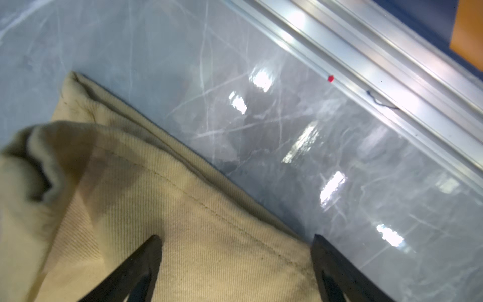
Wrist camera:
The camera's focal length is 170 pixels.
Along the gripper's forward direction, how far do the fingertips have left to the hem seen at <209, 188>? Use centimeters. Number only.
1.5
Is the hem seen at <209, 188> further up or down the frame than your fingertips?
up
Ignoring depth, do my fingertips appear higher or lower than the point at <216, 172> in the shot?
lower
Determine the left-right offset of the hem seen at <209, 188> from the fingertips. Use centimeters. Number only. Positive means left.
1.7
